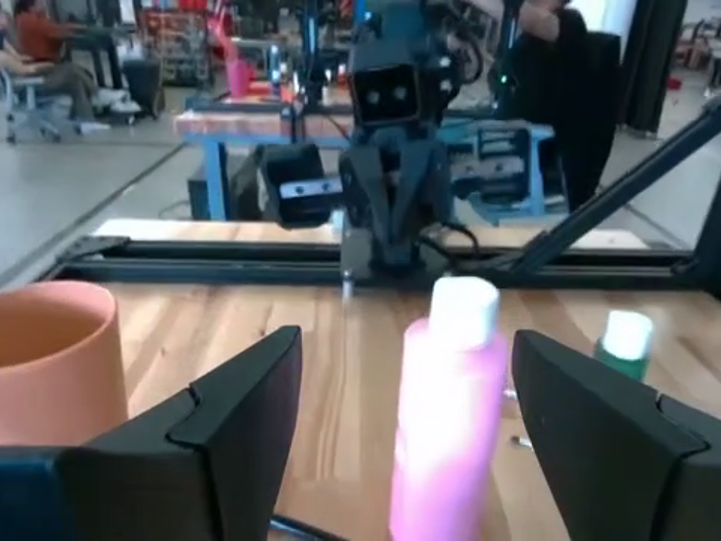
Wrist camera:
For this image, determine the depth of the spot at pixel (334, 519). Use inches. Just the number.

11.4

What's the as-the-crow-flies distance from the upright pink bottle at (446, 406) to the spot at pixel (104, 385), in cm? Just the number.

18.1

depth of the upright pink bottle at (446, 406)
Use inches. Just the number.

8.2

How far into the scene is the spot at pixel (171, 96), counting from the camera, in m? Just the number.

5.476

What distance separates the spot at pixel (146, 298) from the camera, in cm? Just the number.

51.7

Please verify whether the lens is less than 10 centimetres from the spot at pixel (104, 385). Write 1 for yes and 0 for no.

0

